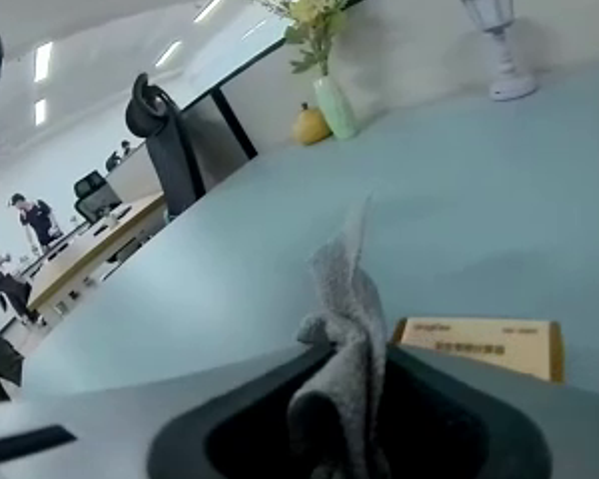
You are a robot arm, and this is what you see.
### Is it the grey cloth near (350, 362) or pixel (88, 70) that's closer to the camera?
grey cloth near (350, 362)

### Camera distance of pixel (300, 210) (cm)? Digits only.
39.0

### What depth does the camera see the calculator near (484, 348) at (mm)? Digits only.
114

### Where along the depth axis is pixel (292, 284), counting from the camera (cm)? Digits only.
27.3

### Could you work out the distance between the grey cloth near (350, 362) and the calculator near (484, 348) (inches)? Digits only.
2.8

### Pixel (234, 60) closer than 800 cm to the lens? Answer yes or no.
Yes

